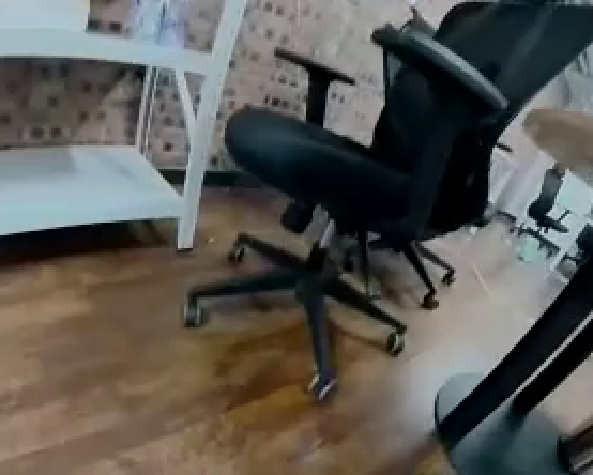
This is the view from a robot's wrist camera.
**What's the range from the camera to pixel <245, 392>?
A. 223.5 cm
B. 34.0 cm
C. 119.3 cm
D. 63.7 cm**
D

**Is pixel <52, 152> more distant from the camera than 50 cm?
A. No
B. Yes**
B

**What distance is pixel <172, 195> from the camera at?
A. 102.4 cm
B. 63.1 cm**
A

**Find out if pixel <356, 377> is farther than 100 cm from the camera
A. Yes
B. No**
B

